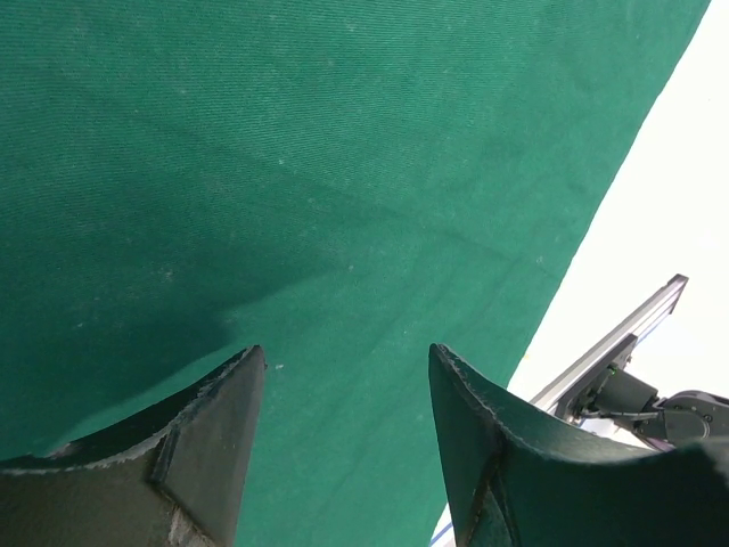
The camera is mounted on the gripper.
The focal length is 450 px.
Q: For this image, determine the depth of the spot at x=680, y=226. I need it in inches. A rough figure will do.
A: 22 inches
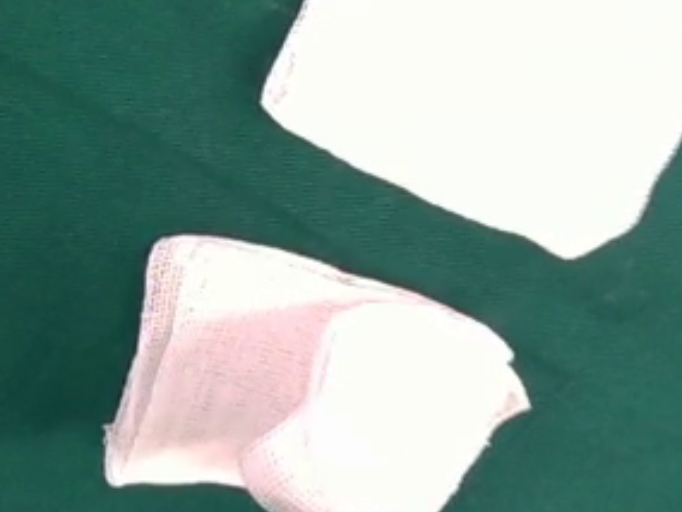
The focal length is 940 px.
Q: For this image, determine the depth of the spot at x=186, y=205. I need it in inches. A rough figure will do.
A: 6 inches
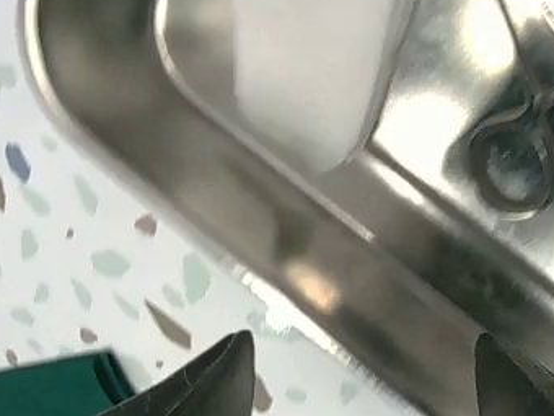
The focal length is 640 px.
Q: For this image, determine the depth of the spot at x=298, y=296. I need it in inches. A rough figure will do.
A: 7 inches
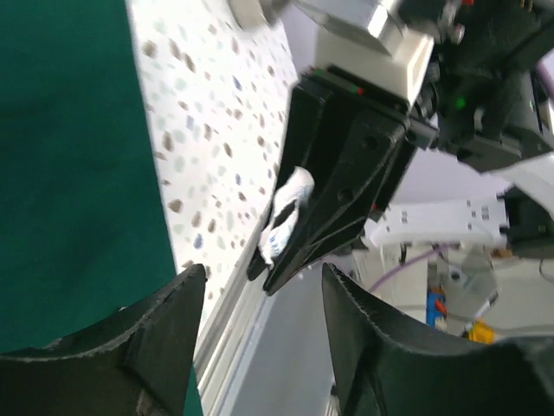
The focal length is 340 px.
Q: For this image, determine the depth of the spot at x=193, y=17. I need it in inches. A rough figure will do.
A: 16 inches
